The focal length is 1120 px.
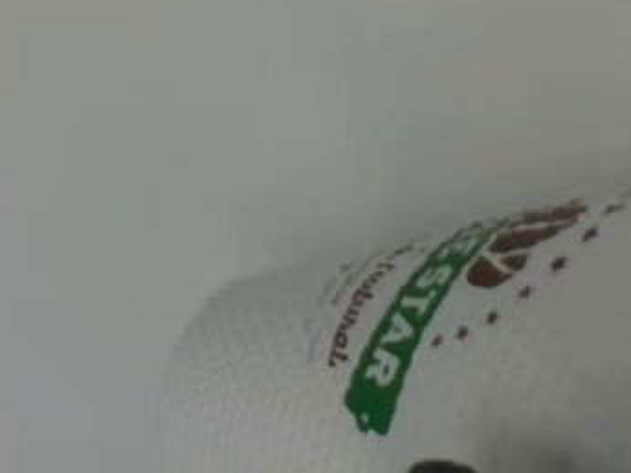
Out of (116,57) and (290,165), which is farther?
(116,57)

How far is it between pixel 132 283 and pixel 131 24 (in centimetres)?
6.7

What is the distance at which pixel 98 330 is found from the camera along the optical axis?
0.989 ft

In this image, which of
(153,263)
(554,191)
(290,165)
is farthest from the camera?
(153,263)

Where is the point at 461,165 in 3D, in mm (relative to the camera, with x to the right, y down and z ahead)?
(30, -14, 233)

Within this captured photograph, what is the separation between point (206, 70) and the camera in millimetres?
274

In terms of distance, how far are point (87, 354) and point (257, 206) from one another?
0.242 feet

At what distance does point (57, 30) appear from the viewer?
30.5 centimetres

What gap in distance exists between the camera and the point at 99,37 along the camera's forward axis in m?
0.295

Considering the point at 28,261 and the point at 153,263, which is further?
the point at 28,261

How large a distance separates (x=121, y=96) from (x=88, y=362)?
73 mm

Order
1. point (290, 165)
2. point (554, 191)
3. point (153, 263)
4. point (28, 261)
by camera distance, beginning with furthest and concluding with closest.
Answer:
1. point (28, 261)
2. point (153, 263)
3. point (290, 165)
4. point (554, 191)

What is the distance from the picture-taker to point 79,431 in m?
0.308

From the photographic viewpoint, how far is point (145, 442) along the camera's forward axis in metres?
0.292

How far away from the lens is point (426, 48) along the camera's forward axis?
0.237 m

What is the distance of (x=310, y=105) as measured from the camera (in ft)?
0.837

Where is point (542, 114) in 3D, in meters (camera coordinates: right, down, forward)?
(0.044, -0.024, 0.222)

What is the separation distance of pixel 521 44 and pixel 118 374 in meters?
0.140

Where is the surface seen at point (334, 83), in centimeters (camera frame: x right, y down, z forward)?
(0.4, -3.4, 25.1)

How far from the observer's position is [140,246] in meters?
0.290

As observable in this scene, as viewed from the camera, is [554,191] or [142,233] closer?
[554,191]

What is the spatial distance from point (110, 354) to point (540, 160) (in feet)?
0.437

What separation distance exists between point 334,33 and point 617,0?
0.064 meters
